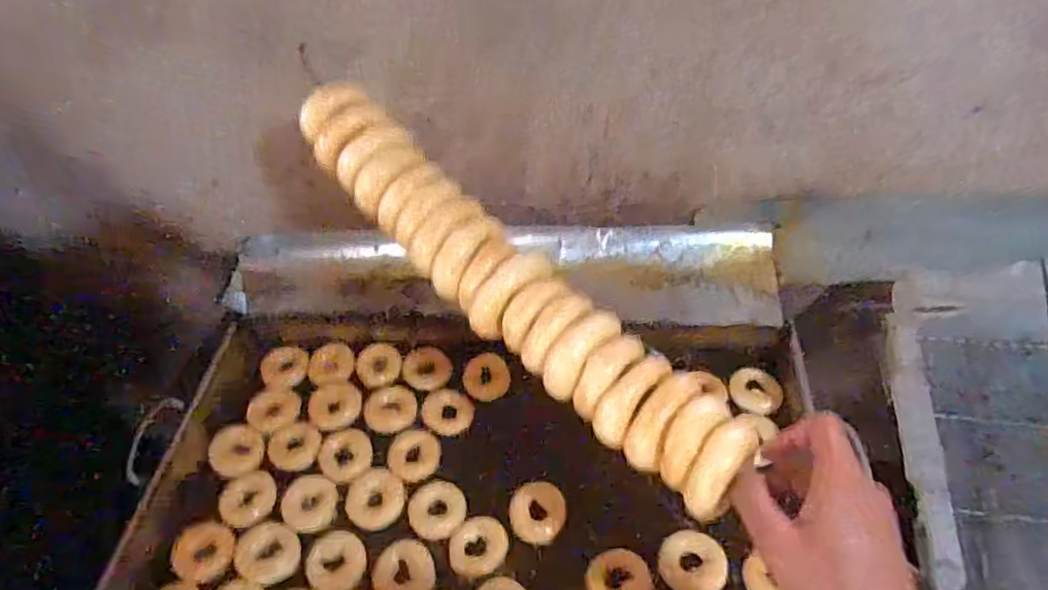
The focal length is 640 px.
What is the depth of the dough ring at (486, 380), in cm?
96.6
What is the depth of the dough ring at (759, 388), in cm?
92.1
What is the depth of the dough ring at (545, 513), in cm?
82.4
